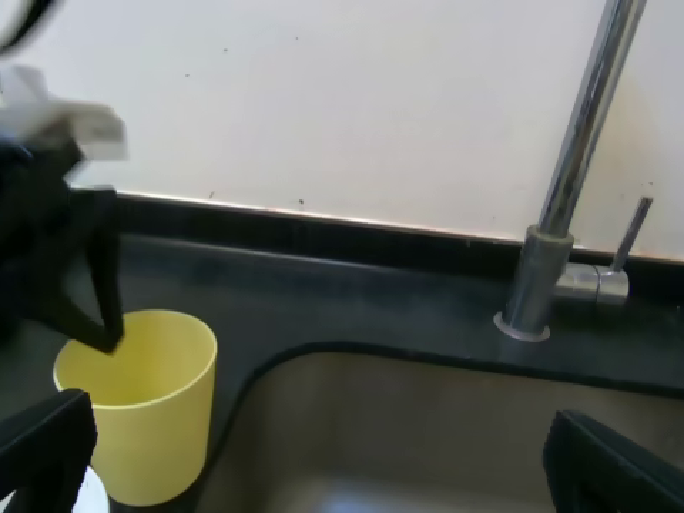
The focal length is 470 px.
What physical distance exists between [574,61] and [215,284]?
38.9 cm

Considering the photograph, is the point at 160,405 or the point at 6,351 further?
the point at 6,351

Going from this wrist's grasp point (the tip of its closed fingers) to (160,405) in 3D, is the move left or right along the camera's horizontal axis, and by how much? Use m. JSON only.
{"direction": "left", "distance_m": 0.079}

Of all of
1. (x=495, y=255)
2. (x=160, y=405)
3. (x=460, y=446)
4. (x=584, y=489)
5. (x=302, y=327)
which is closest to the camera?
(x=584, y=489)

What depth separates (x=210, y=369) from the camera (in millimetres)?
234

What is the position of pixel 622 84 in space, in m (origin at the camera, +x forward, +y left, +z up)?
(0.434, -0.253, 0.155)

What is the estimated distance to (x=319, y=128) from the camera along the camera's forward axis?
0.469m

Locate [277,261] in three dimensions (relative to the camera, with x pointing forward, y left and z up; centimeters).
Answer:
(50.7, 7.1, -0.6)

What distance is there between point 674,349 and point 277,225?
393 millimetres

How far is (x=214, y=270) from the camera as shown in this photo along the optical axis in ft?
1.574

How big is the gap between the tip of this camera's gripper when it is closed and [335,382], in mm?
294

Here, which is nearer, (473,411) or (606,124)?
(473,411)

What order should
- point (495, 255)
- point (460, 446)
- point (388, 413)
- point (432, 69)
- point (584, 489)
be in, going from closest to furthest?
1. point (584, 489)
2. point (460, 446)
3. point (388, 413)
4. point (432, 69)
5. point (495, 255)

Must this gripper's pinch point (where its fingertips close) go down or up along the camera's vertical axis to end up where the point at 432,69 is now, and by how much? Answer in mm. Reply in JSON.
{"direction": "up", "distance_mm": 205}

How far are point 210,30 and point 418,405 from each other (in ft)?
1.274

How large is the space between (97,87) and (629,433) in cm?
58.6

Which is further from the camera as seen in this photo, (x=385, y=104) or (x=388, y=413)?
(x=385, y=104)

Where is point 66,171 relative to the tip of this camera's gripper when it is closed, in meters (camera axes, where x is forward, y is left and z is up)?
(0.108, 0.121, 0.070)

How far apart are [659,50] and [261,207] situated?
0.397m

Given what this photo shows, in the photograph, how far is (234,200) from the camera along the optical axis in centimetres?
51.1

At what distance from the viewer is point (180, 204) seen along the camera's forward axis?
0.507m

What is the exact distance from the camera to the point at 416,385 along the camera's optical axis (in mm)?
384

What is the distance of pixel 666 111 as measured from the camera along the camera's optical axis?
0.441 m

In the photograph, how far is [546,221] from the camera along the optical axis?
15.15 inches

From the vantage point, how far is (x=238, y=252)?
0.514 m

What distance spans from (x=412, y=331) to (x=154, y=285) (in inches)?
9.79

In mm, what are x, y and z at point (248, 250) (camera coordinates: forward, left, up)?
(518, 105, 7)
